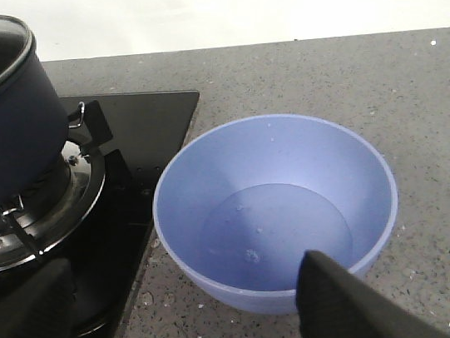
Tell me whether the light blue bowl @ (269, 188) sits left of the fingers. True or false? False.
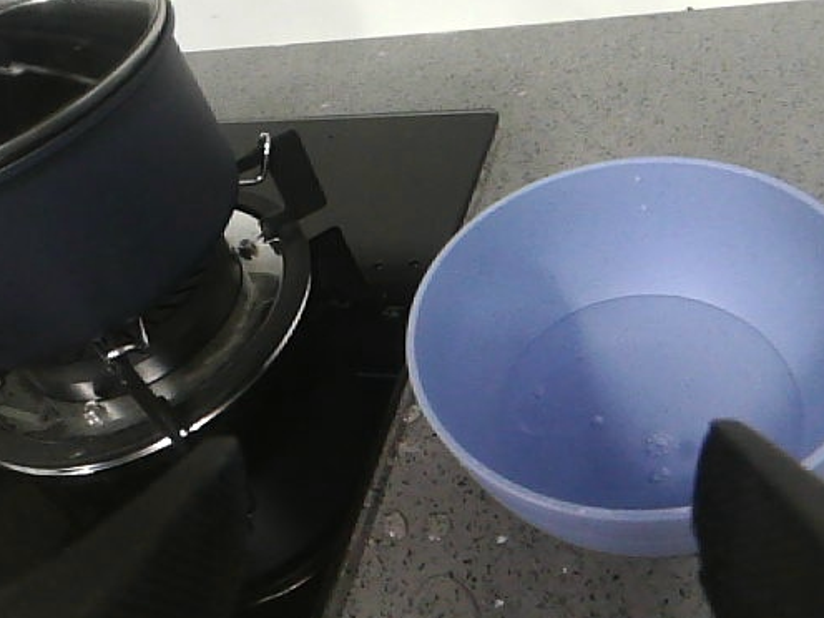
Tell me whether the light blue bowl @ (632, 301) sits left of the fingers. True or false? False.
